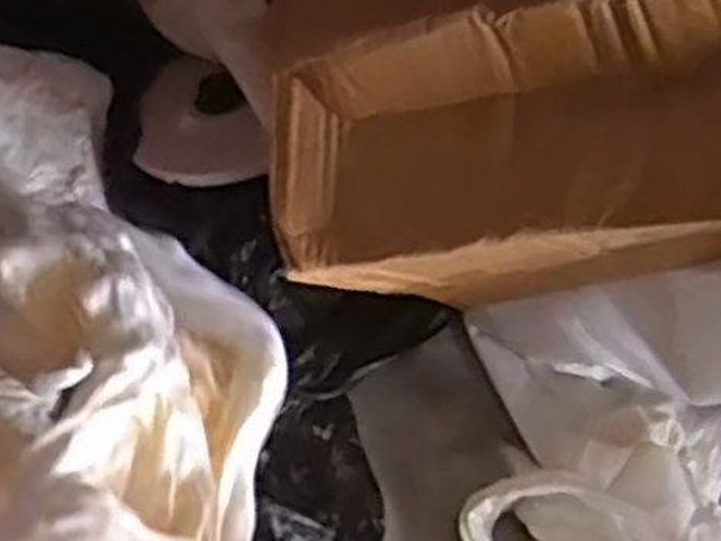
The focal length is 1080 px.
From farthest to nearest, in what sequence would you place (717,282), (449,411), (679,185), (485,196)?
(449,411)
(717,282)
(485,196)
(679,185)

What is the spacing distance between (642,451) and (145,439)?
0.319 meters

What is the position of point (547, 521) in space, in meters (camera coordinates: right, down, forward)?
(0.117, 0.158, 0.671)

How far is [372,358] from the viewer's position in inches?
29.02

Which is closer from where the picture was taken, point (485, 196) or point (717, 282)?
point (485, 196)

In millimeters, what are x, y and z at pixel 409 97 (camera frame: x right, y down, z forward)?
(22, -78, 496)

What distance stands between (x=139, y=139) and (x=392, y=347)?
244mm

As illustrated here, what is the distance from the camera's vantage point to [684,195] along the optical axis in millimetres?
415

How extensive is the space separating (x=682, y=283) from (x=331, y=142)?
0.237 metres

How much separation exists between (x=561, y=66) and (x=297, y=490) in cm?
34.2

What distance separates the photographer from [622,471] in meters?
0.648

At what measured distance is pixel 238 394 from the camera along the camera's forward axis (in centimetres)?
53.3

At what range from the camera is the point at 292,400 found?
72.2cm

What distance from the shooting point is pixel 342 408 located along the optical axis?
2.363ft

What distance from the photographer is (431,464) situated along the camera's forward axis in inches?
27.49

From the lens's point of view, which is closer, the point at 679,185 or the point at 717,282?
the point at 679,185

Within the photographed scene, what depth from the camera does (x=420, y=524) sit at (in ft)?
2.192

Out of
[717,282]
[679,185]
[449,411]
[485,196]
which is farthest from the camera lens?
[449,411]

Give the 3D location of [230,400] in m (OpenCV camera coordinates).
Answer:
(-0.065, 0.065, 0.532)

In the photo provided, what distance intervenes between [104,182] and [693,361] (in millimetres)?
429

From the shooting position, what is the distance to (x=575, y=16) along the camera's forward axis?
442mm

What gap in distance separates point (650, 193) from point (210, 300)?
0.273m

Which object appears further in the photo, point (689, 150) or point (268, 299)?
point (268, 299)
